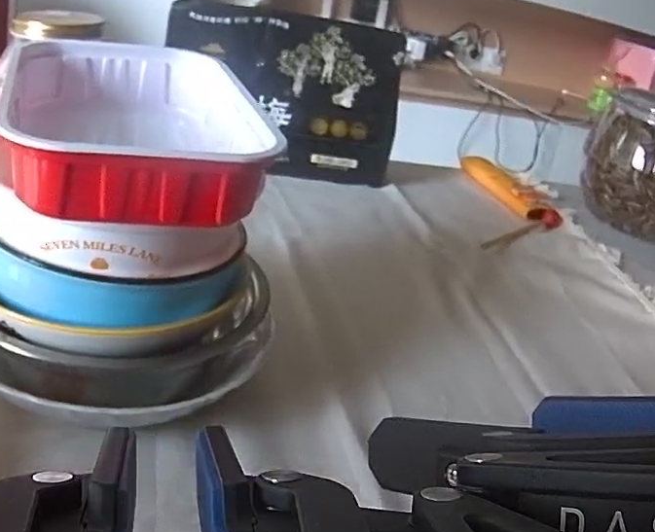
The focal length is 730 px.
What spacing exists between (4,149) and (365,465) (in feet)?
0.794

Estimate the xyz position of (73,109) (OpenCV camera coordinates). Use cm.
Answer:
(-14.3, -9.1, 39.3)

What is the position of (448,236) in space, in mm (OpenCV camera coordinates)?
(115, -27, 682)

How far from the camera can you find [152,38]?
174.2 cm

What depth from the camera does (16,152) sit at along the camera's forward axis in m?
0.252

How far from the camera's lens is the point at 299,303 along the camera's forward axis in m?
0.522

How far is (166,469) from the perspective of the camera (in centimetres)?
34.7

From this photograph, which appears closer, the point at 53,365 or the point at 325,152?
the point at 53,365

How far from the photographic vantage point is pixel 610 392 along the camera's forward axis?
1.621 ft

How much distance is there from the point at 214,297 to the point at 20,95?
14.8cm

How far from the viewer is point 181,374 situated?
339 millimetres

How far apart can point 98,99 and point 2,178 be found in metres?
0.134

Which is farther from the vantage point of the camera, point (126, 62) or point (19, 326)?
point (126, 62)

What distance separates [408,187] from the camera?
79.2 cm

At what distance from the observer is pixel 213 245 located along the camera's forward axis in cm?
33.1

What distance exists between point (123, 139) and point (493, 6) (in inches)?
84.28

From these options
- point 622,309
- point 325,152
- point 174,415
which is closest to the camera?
point 174,415

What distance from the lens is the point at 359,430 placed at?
408 mm

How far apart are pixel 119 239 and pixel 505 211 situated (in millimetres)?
562

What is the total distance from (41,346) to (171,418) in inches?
3.34

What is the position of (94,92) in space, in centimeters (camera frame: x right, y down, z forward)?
(-13.3, -10.2, 40.0)

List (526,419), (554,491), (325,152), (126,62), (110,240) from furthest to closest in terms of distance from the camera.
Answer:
(325,152)
(526,419)
(126,62)
(110,240)
(554,491)

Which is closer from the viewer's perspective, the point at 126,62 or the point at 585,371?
the point at 126,62
